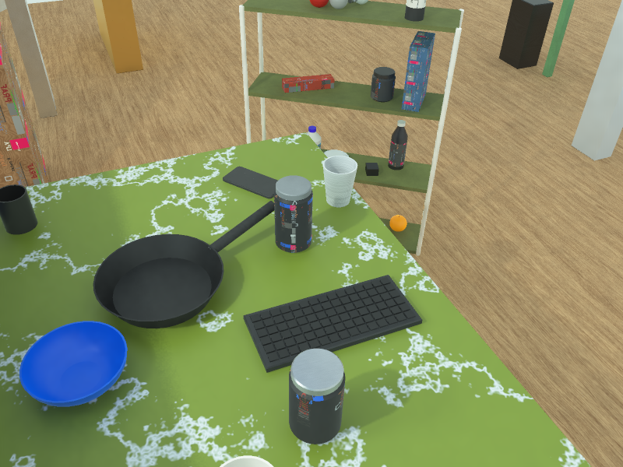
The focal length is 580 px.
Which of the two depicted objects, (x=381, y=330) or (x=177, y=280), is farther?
(x=177, y=280)

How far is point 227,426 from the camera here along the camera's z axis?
88.9cm

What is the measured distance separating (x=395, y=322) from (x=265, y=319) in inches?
9.26

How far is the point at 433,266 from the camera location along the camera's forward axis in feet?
7.514

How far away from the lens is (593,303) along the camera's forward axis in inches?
84.54

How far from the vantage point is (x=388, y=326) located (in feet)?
3.404

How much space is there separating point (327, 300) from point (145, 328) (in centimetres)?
33.6

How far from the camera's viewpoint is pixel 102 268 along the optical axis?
1.100 meters

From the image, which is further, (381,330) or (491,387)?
(381,330)

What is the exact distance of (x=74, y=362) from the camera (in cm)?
97.3

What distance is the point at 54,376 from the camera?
3.114 feet

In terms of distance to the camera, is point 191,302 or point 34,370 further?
point 191,302

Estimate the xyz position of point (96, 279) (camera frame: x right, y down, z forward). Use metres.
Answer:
(-0.401, 0.085, 1.074)

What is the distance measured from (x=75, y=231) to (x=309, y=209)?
51.8 cm

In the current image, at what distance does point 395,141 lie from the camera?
2.174 metres

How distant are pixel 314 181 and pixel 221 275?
0.428 meters

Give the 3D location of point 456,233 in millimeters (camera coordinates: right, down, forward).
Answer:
(619, 2, 2455)
